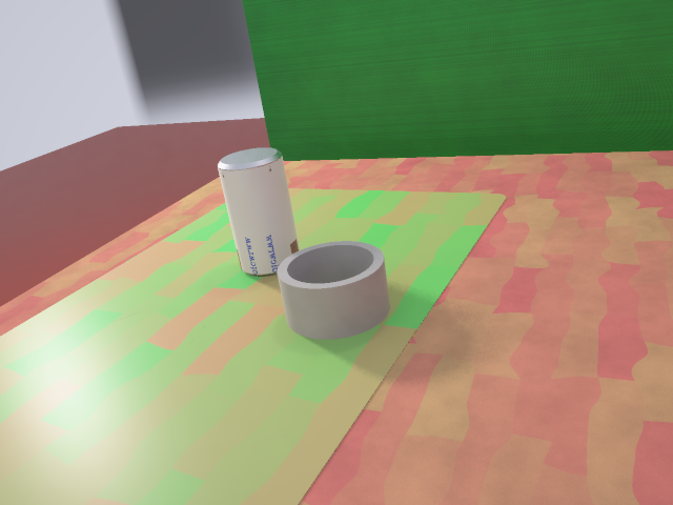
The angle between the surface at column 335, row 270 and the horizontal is 90 degrees.
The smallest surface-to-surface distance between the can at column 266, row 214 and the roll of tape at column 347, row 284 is 6 centimeters.
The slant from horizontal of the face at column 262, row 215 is 90 degrees.
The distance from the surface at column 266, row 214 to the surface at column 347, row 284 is 16 centimeters.
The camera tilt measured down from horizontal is 24 degrees.
